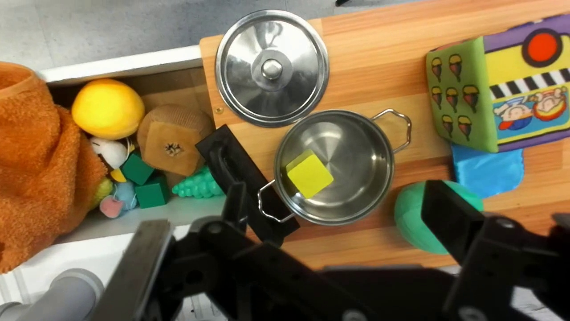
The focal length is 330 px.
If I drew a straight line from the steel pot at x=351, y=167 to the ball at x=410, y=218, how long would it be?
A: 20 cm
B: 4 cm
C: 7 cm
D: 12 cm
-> C
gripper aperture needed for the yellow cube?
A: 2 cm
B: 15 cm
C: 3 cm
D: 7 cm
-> C
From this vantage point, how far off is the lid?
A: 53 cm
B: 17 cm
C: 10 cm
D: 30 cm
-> D
